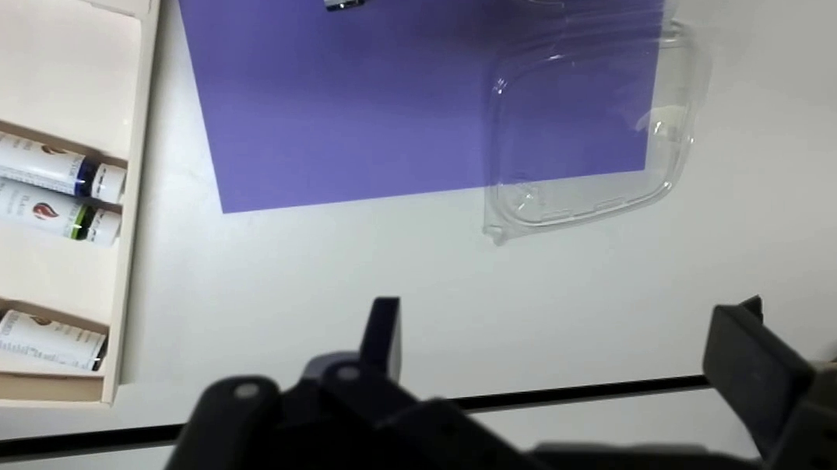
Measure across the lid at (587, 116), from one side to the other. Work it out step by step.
Real size ~ 15.1 cm
Edge pixels: (565, 31), (612, 212)
Size in pixels = sqrt((612 - 565)**2 + (212 - 31)**2) = 187 px
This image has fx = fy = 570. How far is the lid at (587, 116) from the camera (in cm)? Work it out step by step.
Distance = focal length * real size / size in pixels = 570 * 15.1 / 187 = 46.0 cm
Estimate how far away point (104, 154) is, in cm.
34.1
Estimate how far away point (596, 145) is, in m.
0.447
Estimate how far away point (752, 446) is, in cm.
66.7
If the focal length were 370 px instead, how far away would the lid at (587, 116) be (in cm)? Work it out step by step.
Distance = focal length * real size / size in pixels = 370 * 15.1 / 187 = 29.9 cm
